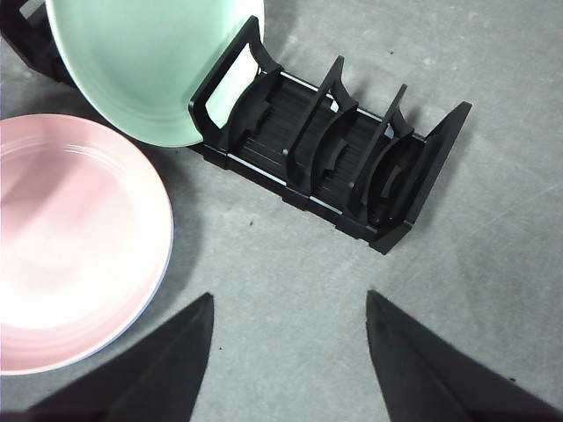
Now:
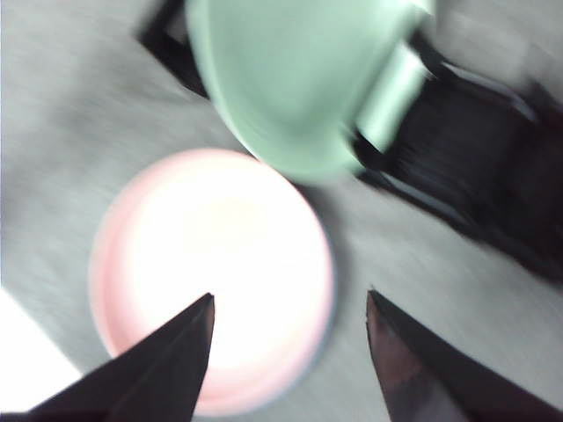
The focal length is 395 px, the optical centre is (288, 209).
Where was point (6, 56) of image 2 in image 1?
out of view
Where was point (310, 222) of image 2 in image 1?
[160, 193]
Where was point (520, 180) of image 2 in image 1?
[326, 154]
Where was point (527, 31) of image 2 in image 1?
[338, 53]
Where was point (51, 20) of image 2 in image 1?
out of view
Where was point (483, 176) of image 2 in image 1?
[300, 150]
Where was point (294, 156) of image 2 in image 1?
[143, 126]
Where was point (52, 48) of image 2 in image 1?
out of view
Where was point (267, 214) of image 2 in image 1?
[117, 188]
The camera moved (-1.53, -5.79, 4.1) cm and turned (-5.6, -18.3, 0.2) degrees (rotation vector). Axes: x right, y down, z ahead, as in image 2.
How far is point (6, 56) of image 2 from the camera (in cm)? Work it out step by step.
Same point in image 1: out of view, so can't triangulate
Depth ≈ 49.3 cm
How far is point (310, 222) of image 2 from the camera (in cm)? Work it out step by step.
Same point in image 1: (160, 193)
Lens distortion: small
With the camera's turn undone = (160, 193) rotated by (5.6, 18.3, -0.2) degrees = (290, 156)
Parallax in y = 156 − 222 = -66 px
Pixels from centre = 156 − 209 = -53 px
Depth = (focal length × move down − pixels from centre × move ahead) / parallax = (395 × (-5.79) − (-53) × 4.1) / (-66) = (-2287.05 − (-217.3)) / (-66) = -2069.75 / (-66) = 31.4 cm
